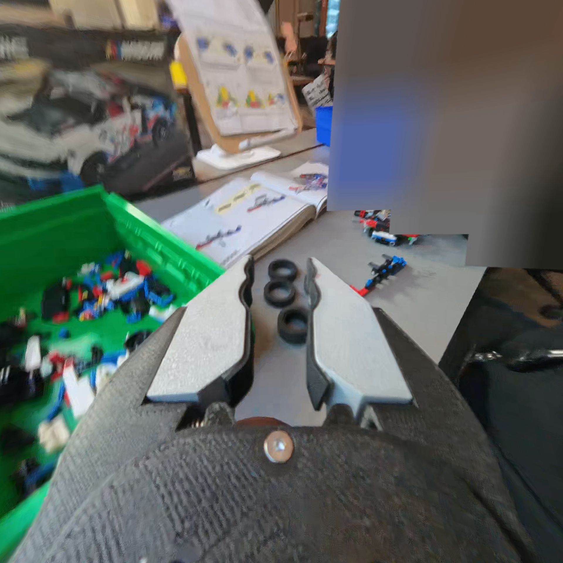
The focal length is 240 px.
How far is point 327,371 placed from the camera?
69 millimetres

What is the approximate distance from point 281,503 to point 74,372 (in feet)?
0.92

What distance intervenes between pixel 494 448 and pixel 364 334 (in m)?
0.29

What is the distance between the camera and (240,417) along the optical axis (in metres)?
0.22

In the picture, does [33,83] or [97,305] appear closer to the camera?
[97,305]

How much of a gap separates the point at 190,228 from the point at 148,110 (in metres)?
0.28

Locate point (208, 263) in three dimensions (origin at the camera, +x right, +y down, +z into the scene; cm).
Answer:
(-6.7, -1.6, 21.6)

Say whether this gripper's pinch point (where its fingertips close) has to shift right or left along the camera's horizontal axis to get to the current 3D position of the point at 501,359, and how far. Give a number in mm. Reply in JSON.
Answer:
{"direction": "right", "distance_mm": 272}

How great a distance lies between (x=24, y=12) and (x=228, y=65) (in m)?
1.17

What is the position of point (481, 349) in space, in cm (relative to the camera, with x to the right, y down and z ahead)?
(29.5, 10.0, 34.8)

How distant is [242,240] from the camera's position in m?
0.37

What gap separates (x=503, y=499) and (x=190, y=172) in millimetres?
683

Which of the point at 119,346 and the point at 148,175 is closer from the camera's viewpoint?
the point at 119,346

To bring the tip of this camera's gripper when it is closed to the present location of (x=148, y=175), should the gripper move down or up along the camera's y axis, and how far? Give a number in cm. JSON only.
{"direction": "up", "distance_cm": 22.4}

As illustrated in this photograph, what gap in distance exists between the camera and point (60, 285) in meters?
0.31

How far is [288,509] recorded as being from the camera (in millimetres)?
42

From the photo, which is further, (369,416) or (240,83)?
(240,83)

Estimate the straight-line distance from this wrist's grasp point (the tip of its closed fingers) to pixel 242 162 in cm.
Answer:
63.2

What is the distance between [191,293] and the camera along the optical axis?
0.27 m

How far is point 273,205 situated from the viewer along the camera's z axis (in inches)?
16.99

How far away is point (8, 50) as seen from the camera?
33.3 centimetres

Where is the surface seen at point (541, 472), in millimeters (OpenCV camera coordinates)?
(226, 166, 205)

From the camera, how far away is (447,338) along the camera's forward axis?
0.28 meters

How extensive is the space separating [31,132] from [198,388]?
22.60 inches

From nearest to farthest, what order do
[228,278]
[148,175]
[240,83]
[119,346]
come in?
[228,278]
[119,346]
[148,175]
[240,83]

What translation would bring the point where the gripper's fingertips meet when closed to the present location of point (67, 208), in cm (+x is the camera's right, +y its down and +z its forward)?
(-27.2, -7.8, 14.8)

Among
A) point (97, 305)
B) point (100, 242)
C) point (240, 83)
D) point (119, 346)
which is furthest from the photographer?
point (240, 83)
